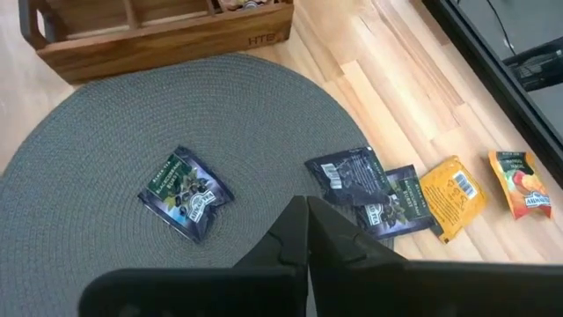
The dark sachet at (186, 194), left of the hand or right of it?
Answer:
Left, I think.
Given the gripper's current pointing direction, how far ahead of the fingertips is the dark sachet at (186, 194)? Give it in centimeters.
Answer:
About 13.7 centimeters.
